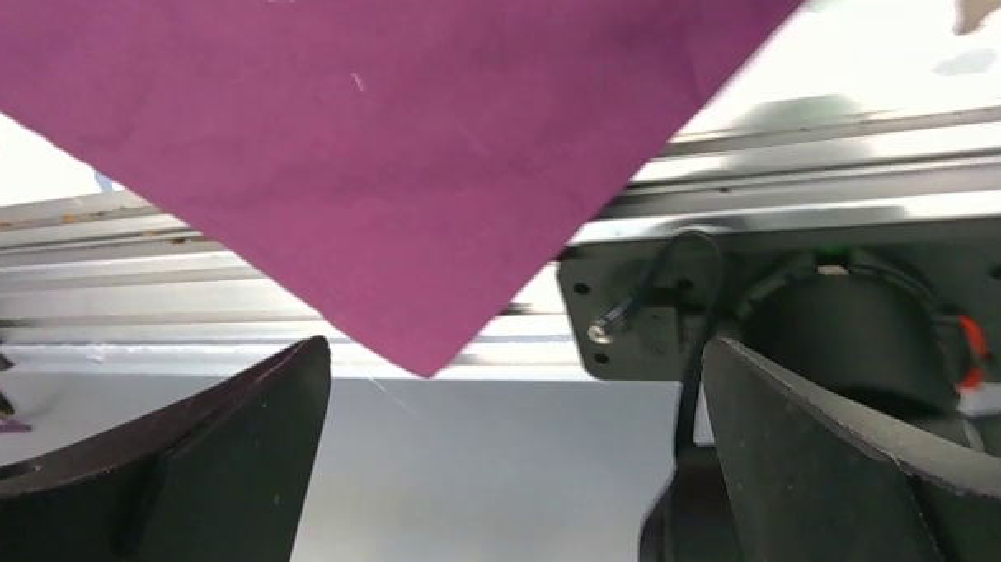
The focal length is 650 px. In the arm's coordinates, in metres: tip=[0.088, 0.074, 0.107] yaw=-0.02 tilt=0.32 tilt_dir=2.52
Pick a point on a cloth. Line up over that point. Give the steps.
Cloth: pixel (385, 76)
Going straight down, the gripper lands at: (591, 151)
Gap right in the picture ≈ -0.074 m
Gap up in the picture ≈ 0.018 m
Picture right, in the arm's axes = (cos(yaw), sin(yaw)) = (cos(-0.02), sin(-0.02)) = (1.000, -0.020)
Picture up, in the arm's axes = (-sin(yaw), cos(yaw)) = (0.020, 1.000)
Move = gap right · picture right + gap up · picture up = -0.074 · (1.000, -0.020) + 0.018 · (0.020, 1.000) = (-0.074, 0.019) m
New position = tip + move = (0.088, 0.074) + (-0.074, 0.019) = (0.014, 0.093) m
Distance to move = √((-0.074)² + 0.019²) = 0.076 m
Already lined up (within 0.02 m)? 0.076 ≥ 0.02, so no
